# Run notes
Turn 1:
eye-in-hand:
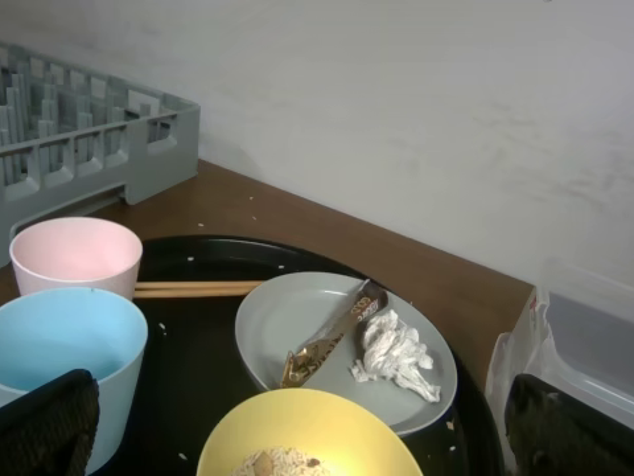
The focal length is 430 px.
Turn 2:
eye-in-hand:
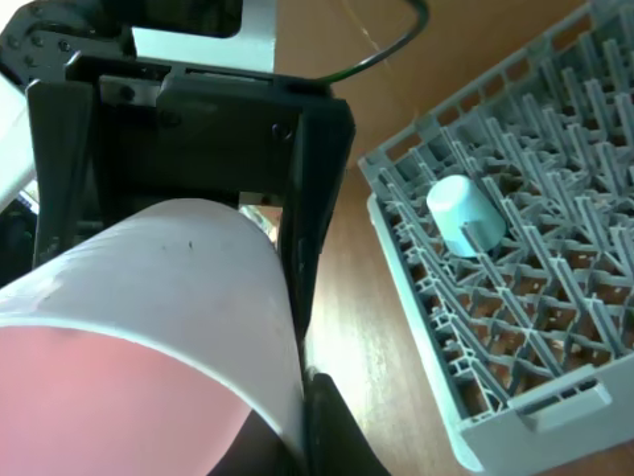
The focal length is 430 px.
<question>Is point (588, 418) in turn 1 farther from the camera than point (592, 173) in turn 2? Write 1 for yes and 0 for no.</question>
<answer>0</answer>
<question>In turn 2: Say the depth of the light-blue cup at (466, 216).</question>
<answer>0.512 meters</answer>
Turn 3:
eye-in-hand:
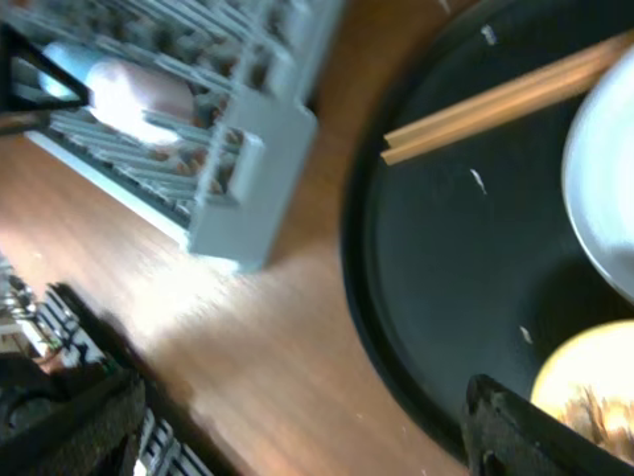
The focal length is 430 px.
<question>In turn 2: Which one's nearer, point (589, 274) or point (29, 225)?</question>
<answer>Point (29, 225)</answer>
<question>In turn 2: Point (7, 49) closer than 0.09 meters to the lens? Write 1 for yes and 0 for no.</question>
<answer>0</answer>
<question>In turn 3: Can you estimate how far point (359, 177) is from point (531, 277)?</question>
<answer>0.151 meters</answer>
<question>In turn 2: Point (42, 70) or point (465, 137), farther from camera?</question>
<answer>Point (465, 137)</answer>
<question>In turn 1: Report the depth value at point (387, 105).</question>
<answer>0.588 meters</answer>
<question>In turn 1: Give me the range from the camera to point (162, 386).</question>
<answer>0.298 meters</answer>
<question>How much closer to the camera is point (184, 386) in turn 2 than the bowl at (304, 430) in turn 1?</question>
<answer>0.143 meters</answer>
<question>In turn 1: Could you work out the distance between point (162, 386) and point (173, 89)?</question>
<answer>0.533 meters</answer>
